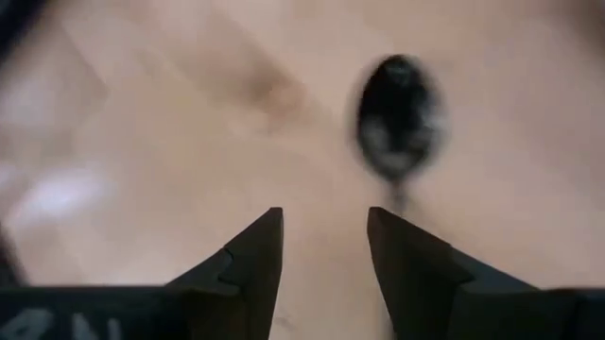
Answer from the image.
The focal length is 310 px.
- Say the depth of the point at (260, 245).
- The point at (260, 245) sits about 7.3 centimetres away.
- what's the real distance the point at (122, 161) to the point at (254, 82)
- I'd say 10.3 centimetres.
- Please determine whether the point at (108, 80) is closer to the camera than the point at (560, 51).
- No.
